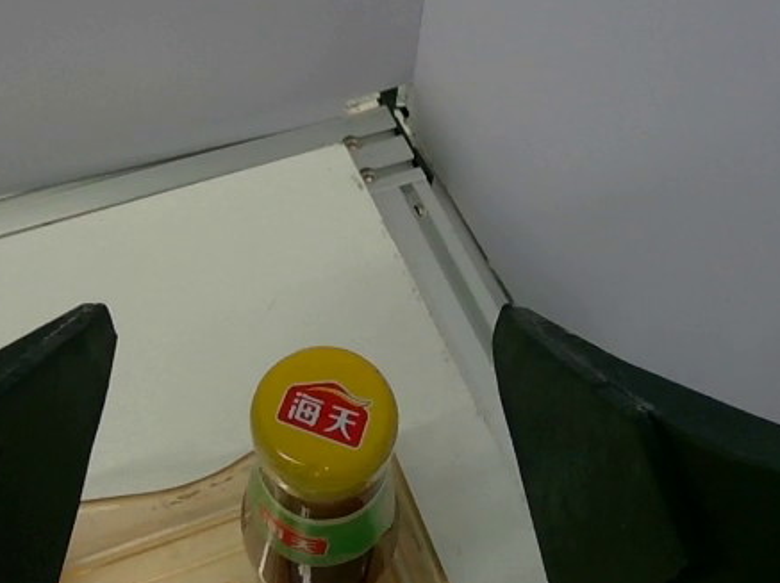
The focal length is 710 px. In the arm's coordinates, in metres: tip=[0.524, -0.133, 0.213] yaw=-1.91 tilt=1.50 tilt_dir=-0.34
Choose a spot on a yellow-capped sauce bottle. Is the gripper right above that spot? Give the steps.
Yellow-capped sauce bottle: at (318, 509)
Where the gripper would land: (301, 353)
Offset right in the picture ≈ 0.004 m
Offset up in the picture ≈ -0.028 m
Picture right, in the arm's axes = (cos(yaw), sin(yaw)) = (cos(-1.91), sin(-1.91)) = (-0.333, -0.943)
Picture up, in the arm's axes = (-sin(yaw), cos(yaw)) = (0.943, -0.333)
Move = offset right × picture right + offset up × picture up = 0.004 × (-0.333, -0.943) + (-0.028) × (0.943, -0.333) = (-0.028, 0.006) m
Target = tip + move = (0.524, -0.133) + (-0.028, 0.006) = (0.496, -0.127) m
Distance to move = √((-0.028)² + 0.006²) = 0.029 m
Lined up (within 0.02 m)? 0.029 ≥ 0.02, so no
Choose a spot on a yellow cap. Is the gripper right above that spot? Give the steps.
Yellow cap: at (323, 410)
Where the gripper would land: (301, 353)
Offset right in the picture ≈ 0.006 m
Offset up in the picture ≈ -0.014 m
Picture right, in the arm's axes = (cos(yaw), sin(yaw)) = (cos(-1.91), sin(-1.91)) = (-0.333, -0.943)
Picture up, in the arm's axes = (-sin(yaw), cos(yaw)) = (0.943, -0.333)
Move = offset right × picture right + offset up × picture up = 0.006 × (-0.333, -0.943) + (-0.014) × (0.943, -0.333) = (-0.015, -0.001) m
Target = tip + move = (0.524, -0.133) + (-0.015, -0.001) = (0.509, -0.134) m
Distance to move = √((-0.015)² + (-0.001)²) = 0.015 m
Lined up (within 0.02 m)? 0.015 < 0.02, so yes
